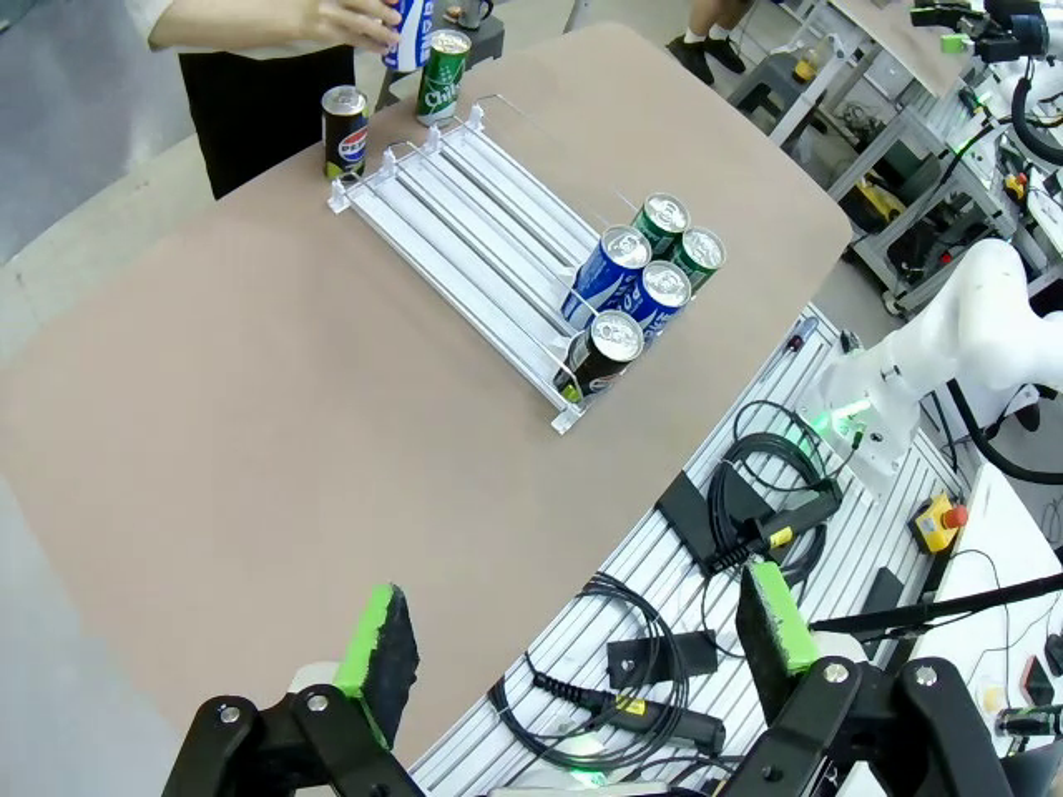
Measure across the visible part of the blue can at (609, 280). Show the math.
Actual size ≈ 4.9 cm
Edge pixels: (584, 263), (625, 291)
Size in pixels = sqrt((625 - 584)^2 + (291 - 263)^2) = 50 px
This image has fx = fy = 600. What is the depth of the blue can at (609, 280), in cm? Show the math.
Depth = focal length * actual size / size in pixels = 600 * 4.9 / 50 = 58.8 cm
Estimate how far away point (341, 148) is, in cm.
61.4
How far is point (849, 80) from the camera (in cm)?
237.1
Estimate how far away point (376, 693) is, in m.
0.114
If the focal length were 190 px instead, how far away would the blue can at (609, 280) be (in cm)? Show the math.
Depth = focal length * actual size / size in pixels = 190 * 4.9 / 50 = 18.6 cm
